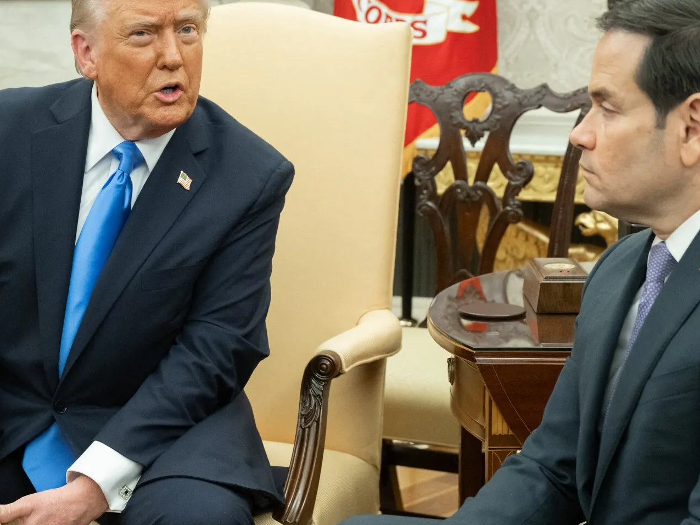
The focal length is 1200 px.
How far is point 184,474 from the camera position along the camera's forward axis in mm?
1849

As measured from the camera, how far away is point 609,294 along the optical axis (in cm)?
160

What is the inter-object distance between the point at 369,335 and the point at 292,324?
0.81 ft

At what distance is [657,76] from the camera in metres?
1.42

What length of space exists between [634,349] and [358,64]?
112 centimetres

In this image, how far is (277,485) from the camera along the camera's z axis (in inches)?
78.1

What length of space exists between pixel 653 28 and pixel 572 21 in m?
2.88

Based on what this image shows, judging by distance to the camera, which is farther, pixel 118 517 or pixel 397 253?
pixel 397 253

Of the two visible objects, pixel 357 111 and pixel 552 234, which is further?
pixel 552 234

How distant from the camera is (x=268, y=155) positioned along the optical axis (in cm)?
211

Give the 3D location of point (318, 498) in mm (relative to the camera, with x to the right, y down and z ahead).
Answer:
(-54, 405, 2058)

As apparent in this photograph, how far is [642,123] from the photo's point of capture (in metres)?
1.44

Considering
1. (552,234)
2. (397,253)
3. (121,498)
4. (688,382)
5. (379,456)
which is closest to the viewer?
(688,382)

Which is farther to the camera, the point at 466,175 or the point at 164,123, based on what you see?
the point at 466,175

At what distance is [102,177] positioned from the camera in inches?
81.8

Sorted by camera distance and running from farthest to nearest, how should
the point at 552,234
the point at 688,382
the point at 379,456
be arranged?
the point at 552,234, the point at 379,456, the point at 688,382

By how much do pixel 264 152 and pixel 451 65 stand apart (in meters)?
1.97

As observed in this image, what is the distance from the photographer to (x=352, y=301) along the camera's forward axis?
233 centimetres

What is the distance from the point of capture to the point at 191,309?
6.67 ft

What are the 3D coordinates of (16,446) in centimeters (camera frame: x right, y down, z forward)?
(-55, 30, 197)

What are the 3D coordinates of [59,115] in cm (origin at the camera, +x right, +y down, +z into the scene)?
(-50, -25, 209)

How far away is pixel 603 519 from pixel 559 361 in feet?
1.78

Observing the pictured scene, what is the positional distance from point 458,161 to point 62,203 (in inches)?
48.7
